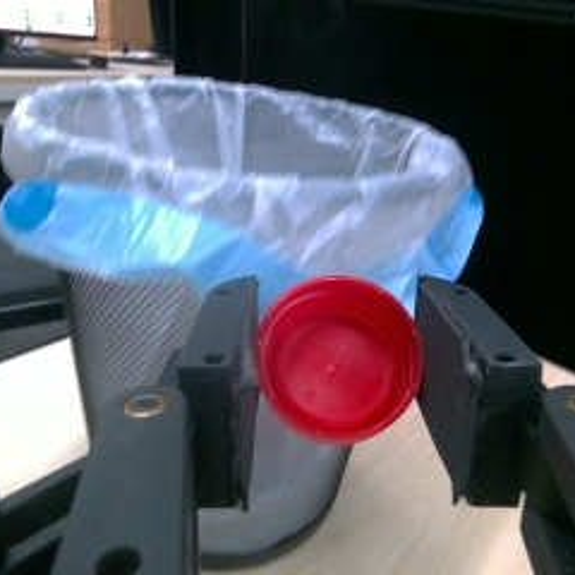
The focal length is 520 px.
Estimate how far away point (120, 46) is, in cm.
222.1
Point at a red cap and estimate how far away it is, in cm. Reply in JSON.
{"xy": [339, 350], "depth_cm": 10.7}
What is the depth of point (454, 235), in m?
0.260
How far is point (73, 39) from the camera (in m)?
1.785
